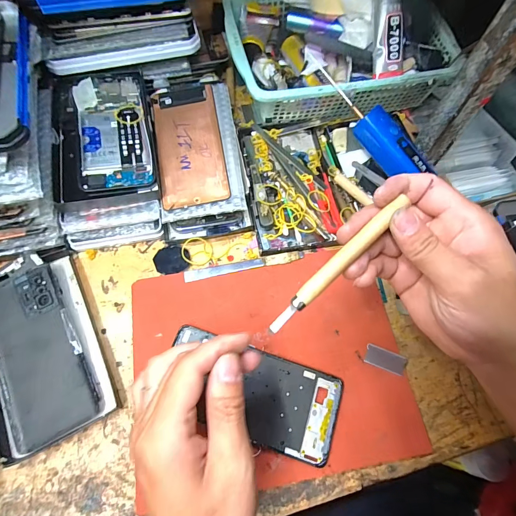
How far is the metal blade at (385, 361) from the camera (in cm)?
31.8
